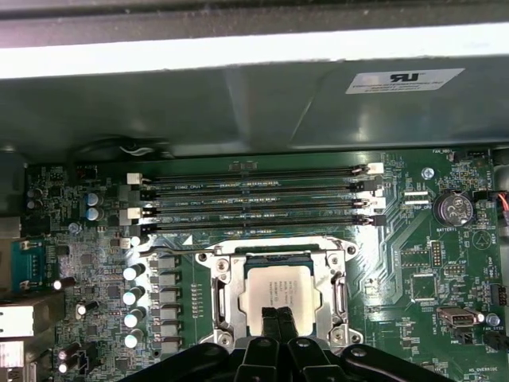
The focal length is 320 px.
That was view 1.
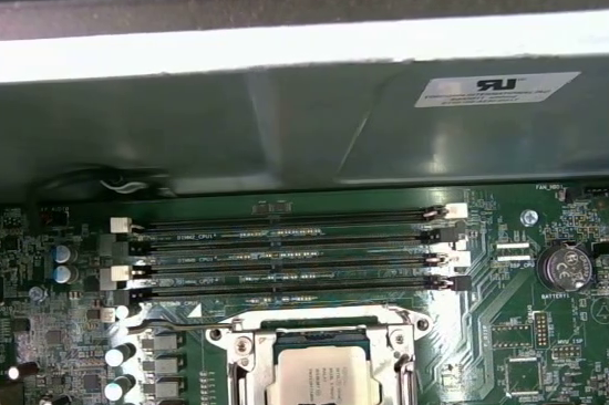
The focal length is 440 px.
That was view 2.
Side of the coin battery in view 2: right.
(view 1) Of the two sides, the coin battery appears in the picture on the right.
